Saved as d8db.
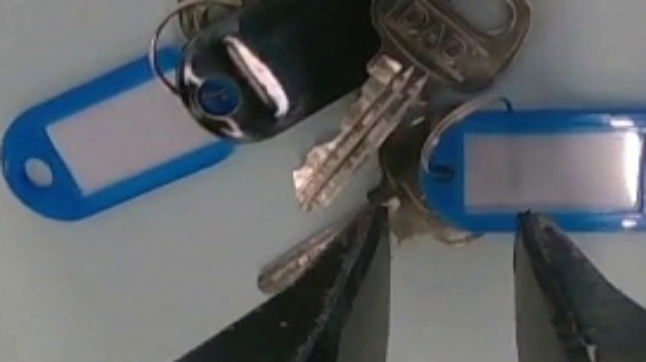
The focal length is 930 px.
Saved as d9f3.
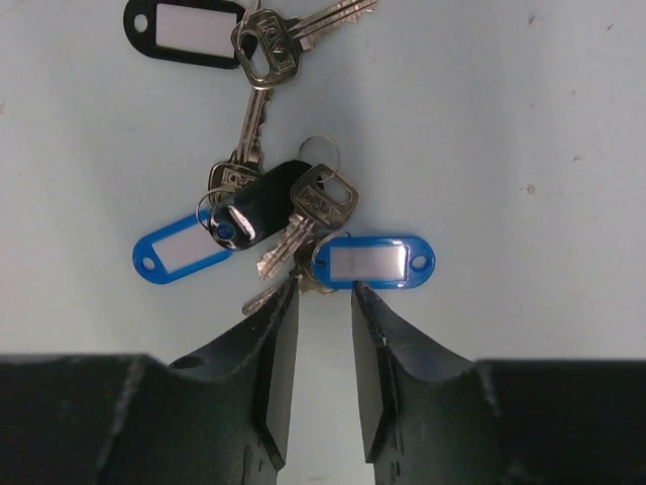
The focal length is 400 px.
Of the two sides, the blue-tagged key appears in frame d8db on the left.
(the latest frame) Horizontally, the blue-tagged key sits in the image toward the left.
